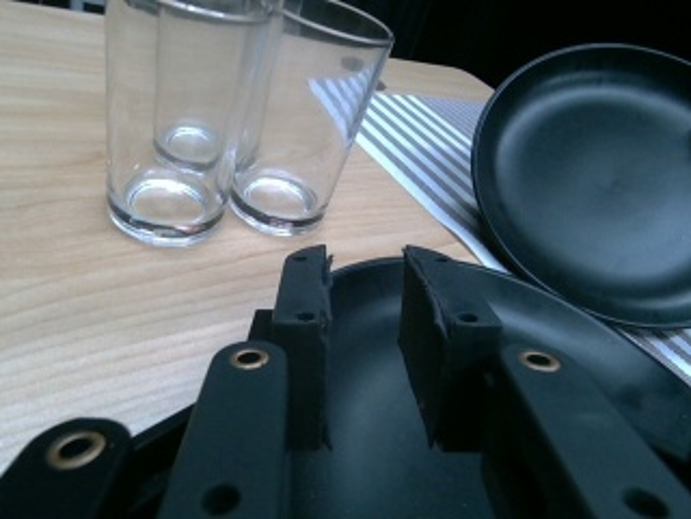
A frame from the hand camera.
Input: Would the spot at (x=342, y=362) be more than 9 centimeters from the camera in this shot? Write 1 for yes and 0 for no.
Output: 1
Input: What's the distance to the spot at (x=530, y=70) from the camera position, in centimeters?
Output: 35.6 centimeters
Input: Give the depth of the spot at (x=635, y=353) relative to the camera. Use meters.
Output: 0.221 meters
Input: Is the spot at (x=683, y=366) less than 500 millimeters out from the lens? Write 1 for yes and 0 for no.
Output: 1
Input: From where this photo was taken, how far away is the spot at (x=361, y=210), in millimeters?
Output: 306 millimeters
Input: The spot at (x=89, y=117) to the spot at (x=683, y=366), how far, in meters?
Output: 0.395 meters
